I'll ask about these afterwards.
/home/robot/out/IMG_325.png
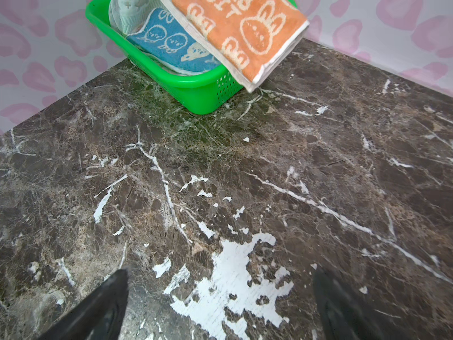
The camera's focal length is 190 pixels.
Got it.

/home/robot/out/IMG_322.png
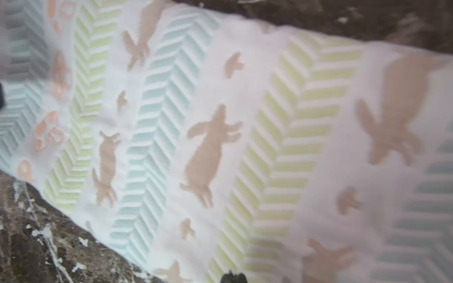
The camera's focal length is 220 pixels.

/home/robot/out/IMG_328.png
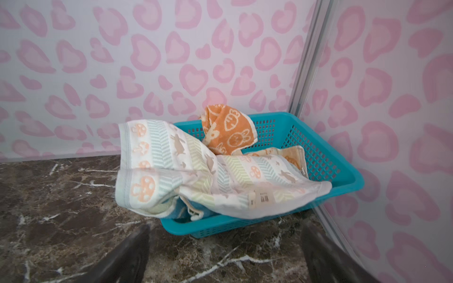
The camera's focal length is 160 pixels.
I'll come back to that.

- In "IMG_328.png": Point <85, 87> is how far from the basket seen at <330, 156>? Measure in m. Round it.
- Approx. 0.59 meters.
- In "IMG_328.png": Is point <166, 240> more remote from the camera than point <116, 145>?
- Nope.
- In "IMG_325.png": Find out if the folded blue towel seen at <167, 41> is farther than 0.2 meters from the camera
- Yep.
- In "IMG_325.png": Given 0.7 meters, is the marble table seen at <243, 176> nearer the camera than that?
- Yep.
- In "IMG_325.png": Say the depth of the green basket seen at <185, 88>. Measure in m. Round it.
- Approx. 0.25 meters.
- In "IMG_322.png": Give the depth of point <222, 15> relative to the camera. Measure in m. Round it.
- Approx. 0.11 meters.
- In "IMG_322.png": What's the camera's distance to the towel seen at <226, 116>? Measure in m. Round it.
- Approx. 0.10 meters.
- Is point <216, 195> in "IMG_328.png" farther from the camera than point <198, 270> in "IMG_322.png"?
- Yep.
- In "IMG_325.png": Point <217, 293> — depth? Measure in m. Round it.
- Approx. 0.22 meters.
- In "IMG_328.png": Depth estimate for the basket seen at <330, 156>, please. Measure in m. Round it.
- Approx. 0.34 meters.
